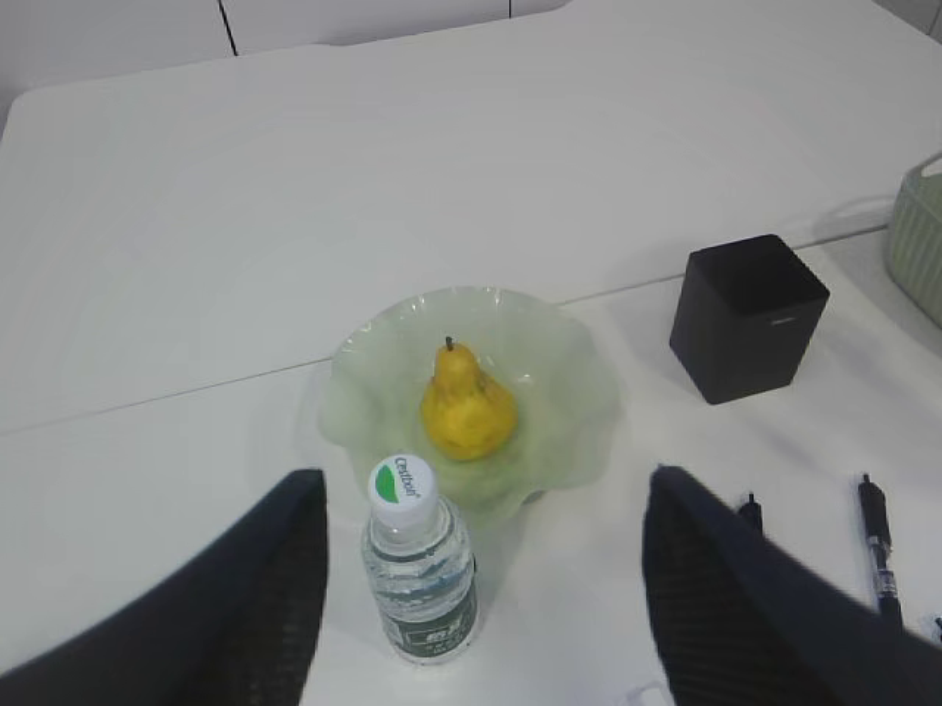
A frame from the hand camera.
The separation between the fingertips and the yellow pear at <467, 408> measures 39 cm.
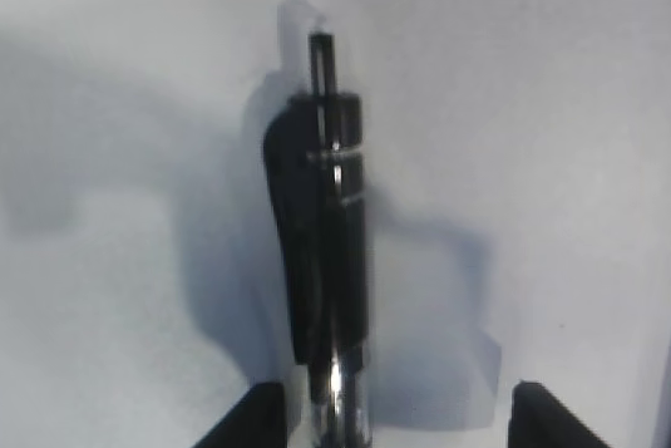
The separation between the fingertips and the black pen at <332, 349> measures 2 cm.
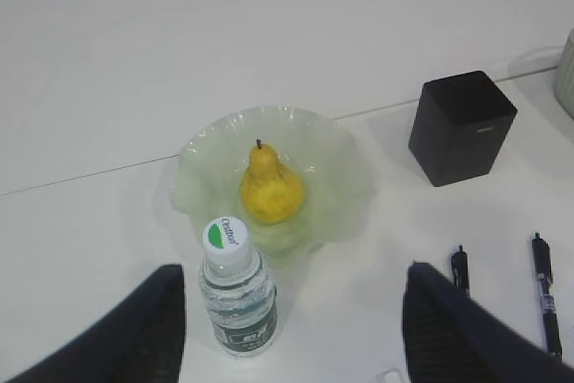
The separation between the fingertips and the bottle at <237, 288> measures 25 cm.
